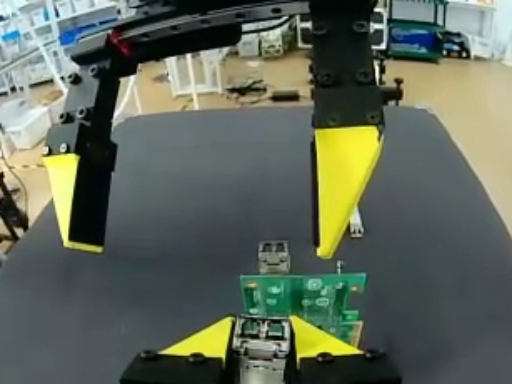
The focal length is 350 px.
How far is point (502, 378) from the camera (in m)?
0.232
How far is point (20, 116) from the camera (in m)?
2.563
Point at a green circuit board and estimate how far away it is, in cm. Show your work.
Location: (317, 298)
Opposite edges: (244, 308), (351, 308)
Apparent size = 351 - 244 = 107 px
Actual size ~ 6.1 cm
Distance = focal length * actual size / apparent size = 350 * 6.1 / 107 = 20.0 cm
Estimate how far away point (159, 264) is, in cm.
38.4
